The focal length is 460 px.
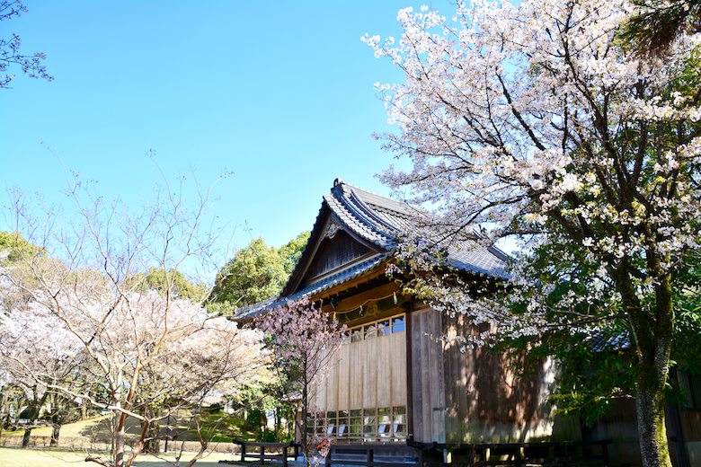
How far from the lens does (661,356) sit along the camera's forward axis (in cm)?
495

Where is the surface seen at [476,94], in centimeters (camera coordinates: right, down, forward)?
(165, -181, 596)

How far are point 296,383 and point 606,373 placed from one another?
20.6 ft

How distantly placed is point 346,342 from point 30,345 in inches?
524

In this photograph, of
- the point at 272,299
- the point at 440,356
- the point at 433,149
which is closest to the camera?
the point at 433,149

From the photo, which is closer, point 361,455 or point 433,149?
point 433,149

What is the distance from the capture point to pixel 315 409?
10.4m

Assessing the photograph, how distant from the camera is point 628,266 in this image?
539 cm

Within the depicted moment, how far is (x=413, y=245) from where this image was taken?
709cm

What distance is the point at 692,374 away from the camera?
29.9ft

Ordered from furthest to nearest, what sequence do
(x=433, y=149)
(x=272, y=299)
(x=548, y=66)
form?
(x=272, y=299) → (x=433, y=149) → (x=548, y=66)

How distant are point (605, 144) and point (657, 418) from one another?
3080 millimetres

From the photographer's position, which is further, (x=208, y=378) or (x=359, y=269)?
(x=359, y=269)

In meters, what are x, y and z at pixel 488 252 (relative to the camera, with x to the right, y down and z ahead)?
(3.75, 0.53, 12.43)

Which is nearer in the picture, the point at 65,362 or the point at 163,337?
the point at 163,337

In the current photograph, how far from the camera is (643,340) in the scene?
205 inches

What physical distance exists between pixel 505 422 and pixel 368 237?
175 inches

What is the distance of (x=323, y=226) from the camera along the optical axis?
1213 centimetres

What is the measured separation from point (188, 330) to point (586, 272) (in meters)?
5.67

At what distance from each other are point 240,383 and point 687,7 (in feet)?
45.2

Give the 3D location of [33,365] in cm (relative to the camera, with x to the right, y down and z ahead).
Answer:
(-1062, 444, 1531)

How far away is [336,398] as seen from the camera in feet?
33.9

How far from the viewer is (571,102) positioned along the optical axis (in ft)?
18.5
